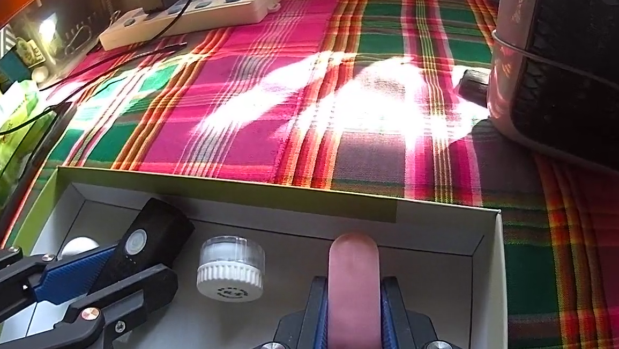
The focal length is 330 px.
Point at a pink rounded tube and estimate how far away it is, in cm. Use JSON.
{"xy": [353, 290], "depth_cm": 10.7}
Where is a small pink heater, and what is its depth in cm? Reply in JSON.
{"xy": [600, 43], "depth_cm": 9.8}
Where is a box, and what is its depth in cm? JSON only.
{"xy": [487, 274], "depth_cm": 10.9}
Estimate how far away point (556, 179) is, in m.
0.157
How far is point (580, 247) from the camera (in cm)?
13.4
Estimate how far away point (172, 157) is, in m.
0.183
